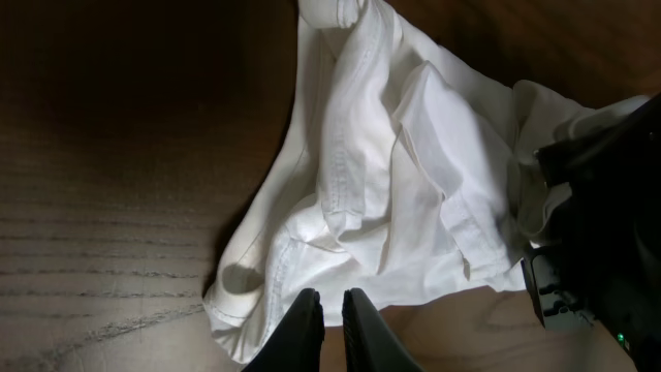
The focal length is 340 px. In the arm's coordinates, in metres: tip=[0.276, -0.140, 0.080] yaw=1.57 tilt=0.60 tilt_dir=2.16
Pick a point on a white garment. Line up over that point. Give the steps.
White garment: pixel (405, 179)
Where the gripper would land: (246, 231)
Offset right in the image ≈ 0.084 m
Offset up in the image ≈ 0.026 m
Image right, in the arm's axes = (cos(yaw), sin(yaw)) = (cos(1.57), sin(1.57)) = (0.001, 1.000)
Image up, in the arm's axes = (-sin(yaw), cos(yaw)) = (-1.000, 0.001)
Move = offset right × image right + offset up × image up = 0.084 × (0.001, 1.000) + 0.026 × (-1.000, 0.001) = (-0.026, 0.084) m
Target = tip + move = (0.276, -0.140) + (-0.026, 0.084) = (0.250, -0.056) m
Distance to move = √((-0.026)² + 0.084²) = 0.088 m
Lined up already (within 0.02 m)? 0.088 ≥ 0.02, so no
